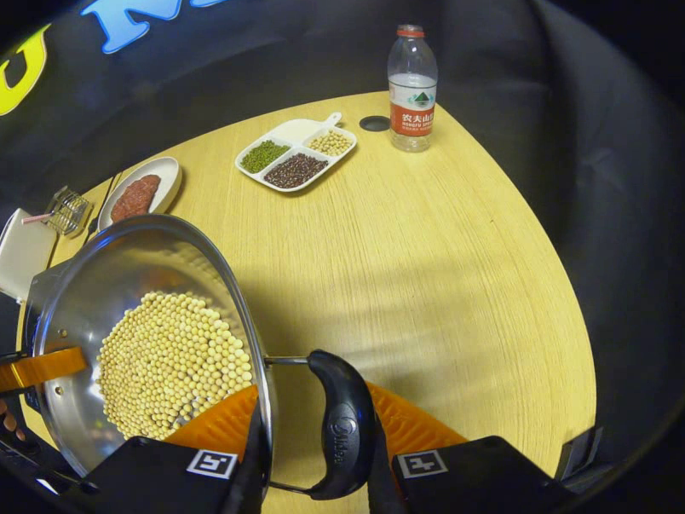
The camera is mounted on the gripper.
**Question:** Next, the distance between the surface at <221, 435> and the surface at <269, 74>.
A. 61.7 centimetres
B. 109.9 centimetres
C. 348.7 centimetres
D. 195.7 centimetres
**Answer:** A

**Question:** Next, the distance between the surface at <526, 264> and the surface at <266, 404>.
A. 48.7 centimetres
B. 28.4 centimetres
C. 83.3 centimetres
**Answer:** B

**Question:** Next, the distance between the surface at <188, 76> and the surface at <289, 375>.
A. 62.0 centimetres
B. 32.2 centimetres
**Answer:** A

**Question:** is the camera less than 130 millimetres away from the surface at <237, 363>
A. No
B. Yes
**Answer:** A

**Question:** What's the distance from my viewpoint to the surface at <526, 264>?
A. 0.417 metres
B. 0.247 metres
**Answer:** B

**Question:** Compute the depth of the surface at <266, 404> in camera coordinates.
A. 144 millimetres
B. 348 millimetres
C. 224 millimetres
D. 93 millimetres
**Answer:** D

